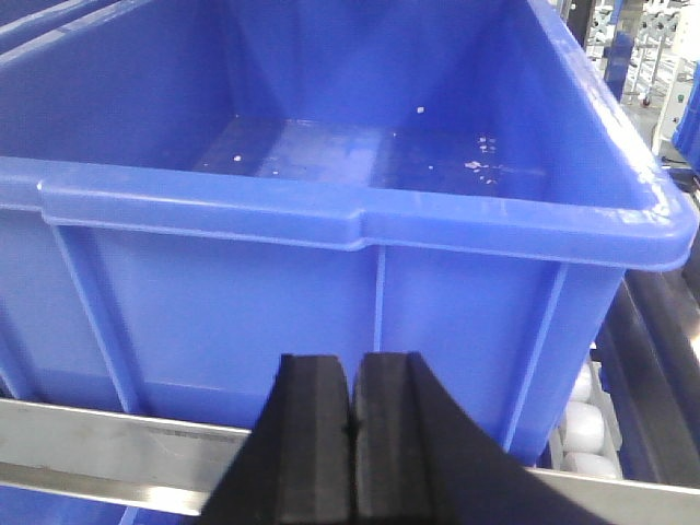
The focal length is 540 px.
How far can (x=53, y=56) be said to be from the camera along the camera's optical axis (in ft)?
1.164

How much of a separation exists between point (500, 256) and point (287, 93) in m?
0.507

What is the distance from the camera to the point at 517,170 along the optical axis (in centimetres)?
46.2

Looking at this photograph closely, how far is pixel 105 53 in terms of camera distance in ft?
1.345

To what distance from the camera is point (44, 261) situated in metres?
0.248

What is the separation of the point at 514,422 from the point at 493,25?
47.0cm

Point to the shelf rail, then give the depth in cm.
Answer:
[111, 443], 30.3 cm

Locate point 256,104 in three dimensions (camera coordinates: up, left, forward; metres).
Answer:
(0.172, 0.117, 0.670)

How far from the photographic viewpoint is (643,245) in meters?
0.186

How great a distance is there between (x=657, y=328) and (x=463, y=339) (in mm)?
219

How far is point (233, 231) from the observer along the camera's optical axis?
19.9 cm

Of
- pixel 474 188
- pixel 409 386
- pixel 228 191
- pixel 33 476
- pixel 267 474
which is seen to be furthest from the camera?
pixel 474 188

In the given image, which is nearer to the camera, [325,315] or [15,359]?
[325,315]

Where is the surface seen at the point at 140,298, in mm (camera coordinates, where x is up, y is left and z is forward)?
(-25, 97, 251)

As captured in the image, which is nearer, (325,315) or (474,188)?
(325,315)

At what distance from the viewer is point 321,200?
0.197m

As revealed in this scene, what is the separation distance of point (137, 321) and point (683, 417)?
348 millimetres

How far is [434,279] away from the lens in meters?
0.220

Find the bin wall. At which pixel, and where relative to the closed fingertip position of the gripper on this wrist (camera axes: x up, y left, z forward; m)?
[275, 306], offset (0.002, 0.034, 0.122)
